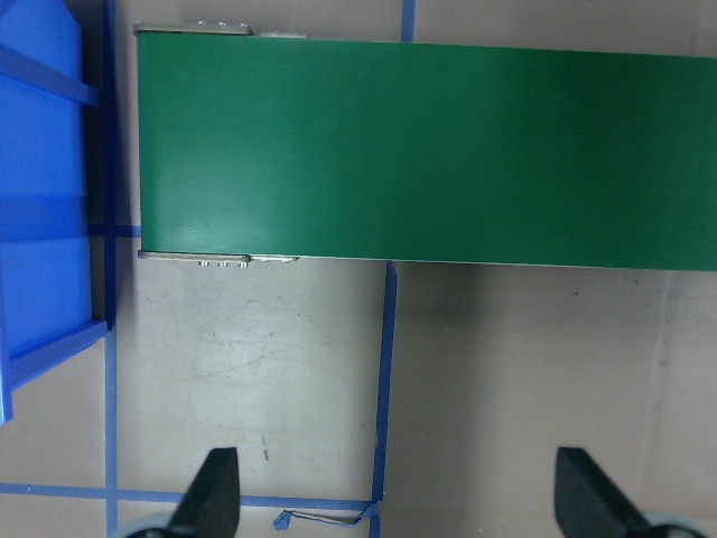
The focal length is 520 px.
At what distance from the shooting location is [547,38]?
0.42 metres

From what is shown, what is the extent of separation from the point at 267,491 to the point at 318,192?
0.28 metres

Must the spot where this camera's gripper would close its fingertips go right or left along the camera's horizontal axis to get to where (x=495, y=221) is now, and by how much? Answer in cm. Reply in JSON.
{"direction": "right", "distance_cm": 8.4}

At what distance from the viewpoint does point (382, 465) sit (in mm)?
469

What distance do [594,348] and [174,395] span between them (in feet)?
1.22

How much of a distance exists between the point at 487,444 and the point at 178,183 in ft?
1.12

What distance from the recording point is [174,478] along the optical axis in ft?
1.53

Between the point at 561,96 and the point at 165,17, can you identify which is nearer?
the point at 561,96

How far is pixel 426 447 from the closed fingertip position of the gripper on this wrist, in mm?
327

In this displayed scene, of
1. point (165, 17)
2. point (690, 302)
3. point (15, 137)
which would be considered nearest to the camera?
point (15, 137)

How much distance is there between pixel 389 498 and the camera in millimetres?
473

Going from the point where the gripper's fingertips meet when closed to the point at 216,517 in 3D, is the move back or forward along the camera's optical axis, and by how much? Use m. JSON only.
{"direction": "back", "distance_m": 0.036}

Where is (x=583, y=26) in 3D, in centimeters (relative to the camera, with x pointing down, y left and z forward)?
(-19.9, -18.0, 42.1)

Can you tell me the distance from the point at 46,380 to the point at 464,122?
0.41 m

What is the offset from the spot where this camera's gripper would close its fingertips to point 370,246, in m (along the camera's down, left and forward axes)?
(-0.075, 0.006, 0.212)

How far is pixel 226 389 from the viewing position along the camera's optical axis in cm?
45.8

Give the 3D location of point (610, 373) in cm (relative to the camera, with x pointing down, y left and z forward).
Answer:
(9.1, -22.1, 46.1)

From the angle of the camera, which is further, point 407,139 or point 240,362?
point 240,362

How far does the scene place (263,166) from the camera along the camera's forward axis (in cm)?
36.5

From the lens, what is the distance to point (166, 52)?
0.35 metres

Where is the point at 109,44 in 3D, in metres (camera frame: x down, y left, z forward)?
(-0.183, 0.203, 0.417)

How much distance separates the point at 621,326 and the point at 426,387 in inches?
7.04

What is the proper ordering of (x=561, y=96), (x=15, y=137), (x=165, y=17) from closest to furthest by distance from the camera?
(x=15, y=137)
(x=561, y=96)
(x=165, y=17)

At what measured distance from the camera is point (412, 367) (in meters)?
0.46

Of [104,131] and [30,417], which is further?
[30,417]

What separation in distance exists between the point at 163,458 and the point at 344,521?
174 mm

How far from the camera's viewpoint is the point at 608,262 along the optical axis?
37.4 cm
